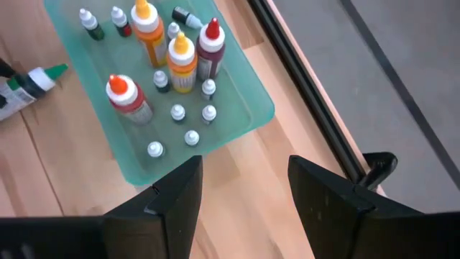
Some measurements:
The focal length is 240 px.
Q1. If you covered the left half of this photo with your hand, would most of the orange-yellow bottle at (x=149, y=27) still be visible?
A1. no

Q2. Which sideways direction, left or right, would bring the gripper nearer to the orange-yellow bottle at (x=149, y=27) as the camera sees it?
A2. left

